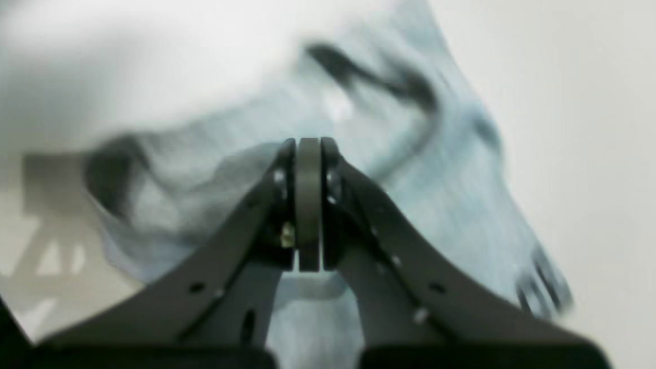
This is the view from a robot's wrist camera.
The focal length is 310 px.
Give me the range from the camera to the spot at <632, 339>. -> That's 27.7 cm.
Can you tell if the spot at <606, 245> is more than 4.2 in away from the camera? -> Yes
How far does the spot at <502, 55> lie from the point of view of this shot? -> 21.4 cm from the camera.
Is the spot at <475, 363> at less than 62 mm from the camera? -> Yes
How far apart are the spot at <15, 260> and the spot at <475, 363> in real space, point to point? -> I'd say 20.2 cm.
